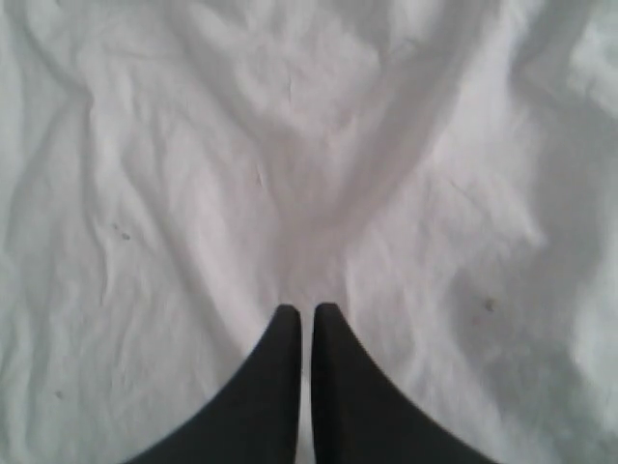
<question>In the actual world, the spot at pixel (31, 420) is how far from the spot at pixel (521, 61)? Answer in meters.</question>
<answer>0.339 meters</answer>
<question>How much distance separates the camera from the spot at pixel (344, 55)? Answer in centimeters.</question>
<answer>19.8 centimeters</answer>
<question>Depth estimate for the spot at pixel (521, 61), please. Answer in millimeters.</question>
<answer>175 millimeters</answer>
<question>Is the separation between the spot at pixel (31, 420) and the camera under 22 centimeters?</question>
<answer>no</answer>
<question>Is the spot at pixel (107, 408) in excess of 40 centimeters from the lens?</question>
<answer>no</answer>
